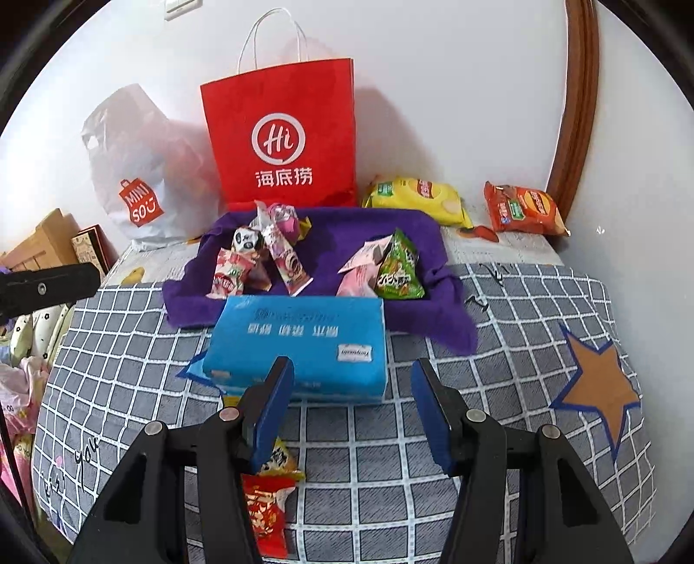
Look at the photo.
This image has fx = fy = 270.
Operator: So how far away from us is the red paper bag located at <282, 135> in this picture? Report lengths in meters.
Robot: Somewhere near 0.327 meters.
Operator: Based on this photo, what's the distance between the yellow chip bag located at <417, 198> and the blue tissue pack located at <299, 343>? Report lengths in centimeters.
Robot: ~33.0 centimeters
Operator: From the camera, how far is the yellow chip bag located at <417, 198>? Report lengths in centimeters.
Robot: I'd estimate 42.1 centimeters.
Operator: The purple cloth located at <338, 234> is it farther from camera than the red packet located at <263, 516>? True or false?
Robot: true
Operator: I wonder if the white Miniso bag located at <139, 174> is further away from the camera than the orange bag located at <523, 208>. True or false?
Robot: false
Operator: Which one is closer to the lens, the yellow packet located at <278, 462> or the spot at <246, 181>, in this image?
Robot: The closer one is the yellow packet located at <278, 462>.
